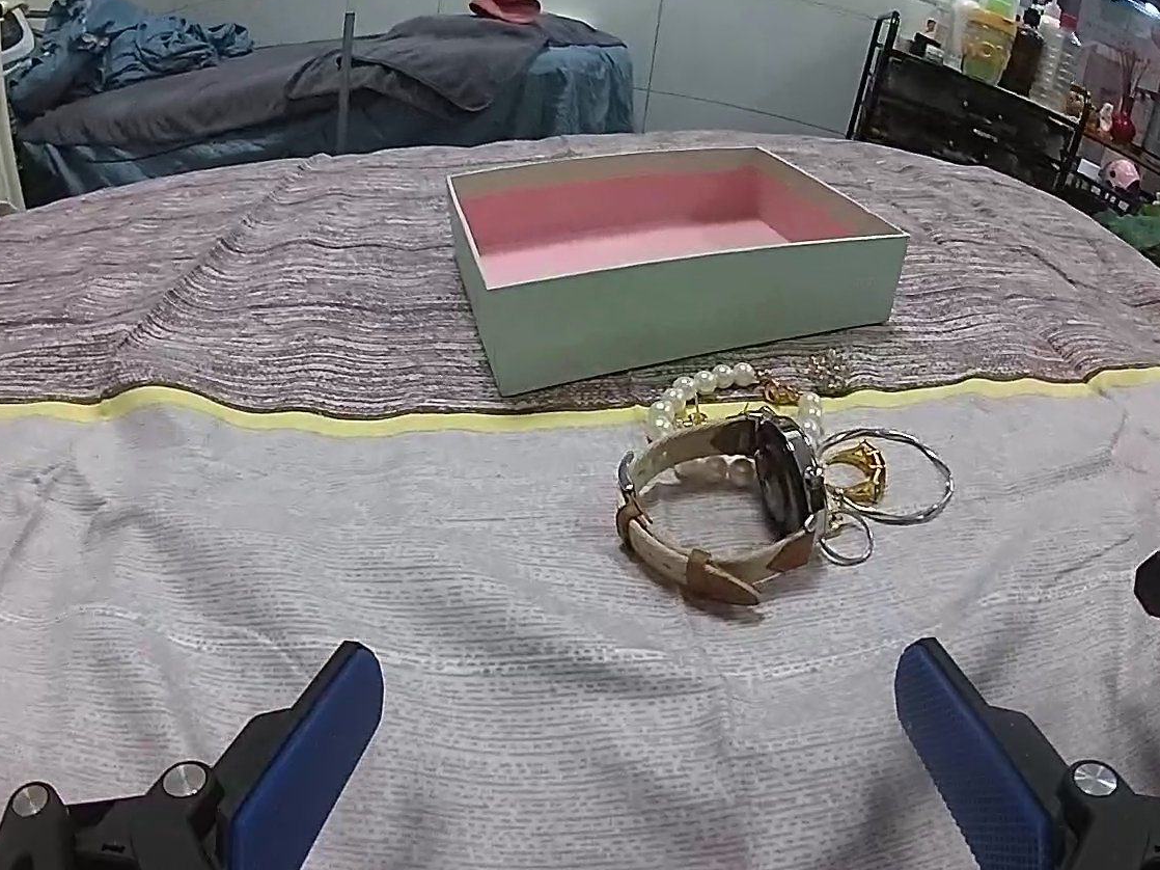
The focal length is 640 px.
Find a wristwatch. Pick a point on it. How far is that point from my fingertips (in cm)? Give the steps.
Where the fingertips would meet: pixel (633, 627), depth ≈ 13.1 cm
Wristwatch: pixel (777, 449), depth ≈ 18.9 cm
Ahead = object depth − fingertip depth = 18.9 − 13.1 = 5.8 cm
Right of the fingertips ≈ 4.3 cm
Down from the fingertips ≈ -3.8 cm
Total distance = √(ahead² + right² + down²) = √(5.8² + 4.3² + (-3.8)²) = 8.2 cm
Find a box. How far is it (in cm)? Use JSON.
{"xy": [714, 279], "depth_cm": 25.0}
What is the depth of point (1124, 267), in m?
0.458
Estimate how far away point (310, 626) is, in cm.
15.2
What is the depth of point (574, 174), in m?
0.342
